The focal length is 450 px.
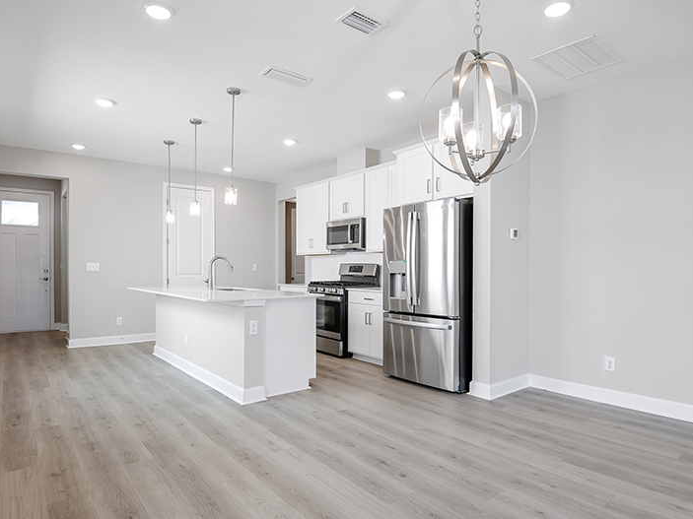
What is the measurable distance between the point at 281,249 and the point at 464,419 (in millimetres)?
5194

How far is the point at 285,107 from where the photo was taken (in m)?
4.21

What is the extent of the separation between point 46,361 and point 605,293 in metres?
5.69

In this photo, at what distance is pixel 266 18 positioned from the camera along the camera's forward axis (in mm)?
2692

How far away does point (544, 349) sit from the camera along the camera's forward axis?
13.3ft

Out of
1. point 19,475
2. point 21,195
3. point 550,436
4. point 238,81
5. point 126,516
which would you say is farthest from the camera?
point 21,195

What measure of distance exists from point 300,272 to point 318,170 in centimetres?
203

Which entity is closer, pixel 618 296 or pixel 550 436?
pixel 550 436

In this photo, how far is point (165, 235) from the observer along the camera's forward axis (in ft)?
21.8

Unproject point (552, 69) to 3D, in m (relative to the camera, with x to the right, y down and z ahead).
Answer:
(1.54, -1.43, 3.43)

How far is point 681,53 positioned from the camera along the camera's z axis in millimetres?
3216

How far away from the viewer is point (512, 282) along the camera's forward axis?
397 cm

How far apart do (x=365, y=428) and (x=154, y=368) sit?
8.99 feet

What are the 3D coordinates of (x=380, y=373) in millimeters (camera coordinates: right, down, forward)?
(336, 1165, 4601)

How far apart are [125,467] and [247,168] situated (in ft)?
16.8

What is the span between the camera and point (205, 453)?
260 centimetres

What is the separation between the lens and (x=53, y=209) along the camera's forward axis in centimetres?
730

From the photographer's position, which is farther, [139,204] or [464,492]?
[139,204]

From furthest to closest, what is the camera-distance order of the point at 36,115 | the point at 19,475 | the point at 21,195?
the point at 21,195
the point at 36,115
the point at 19,475

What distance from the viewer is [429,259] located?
4.02 m

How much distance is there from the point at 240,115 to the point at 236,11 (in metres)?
1.87

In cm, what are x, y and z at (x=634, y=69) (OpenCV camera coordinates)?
(216, -143, 346)
